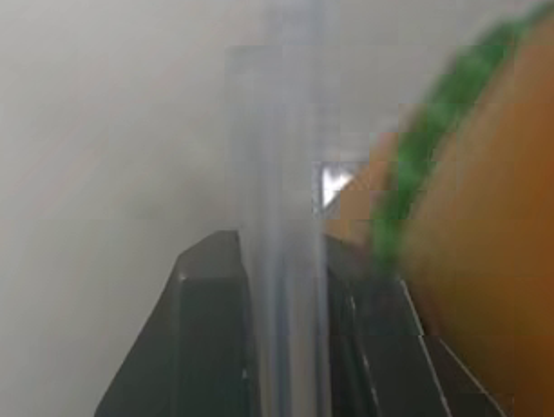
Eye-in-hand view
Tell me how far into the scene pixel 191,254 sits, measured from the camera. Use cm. 7.9 cm
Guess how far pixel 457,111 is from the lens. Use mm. 90 mm
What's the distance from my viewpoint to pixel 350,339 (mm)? 70 mm
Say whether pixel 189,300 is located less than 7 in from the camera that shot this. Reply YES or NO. YES
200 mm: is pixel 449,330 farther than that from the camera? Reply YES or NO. NO
